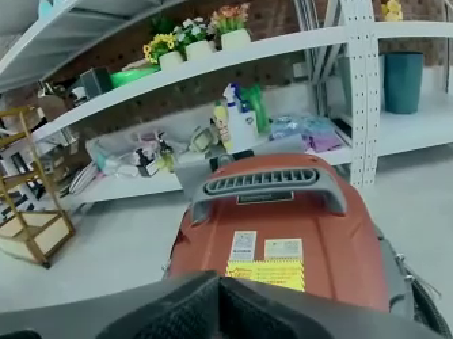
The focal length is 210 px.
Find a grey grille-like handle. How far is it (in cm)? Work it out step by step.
Location: (265, 182)
Opposite edges: (193, 199), (339, 189)
Apparent span = sqrt((339 - 193)^2 + (199 - 189)^2) = 146 px
Real span: about 13.0 cm
Distance = focal length * real span / apparent span = 210 * 13.0 / 146 = 18.7 cm
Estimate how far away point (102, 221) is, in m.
1.108
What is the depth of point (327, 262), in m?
0.142
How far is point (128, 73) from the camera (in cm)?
75.8
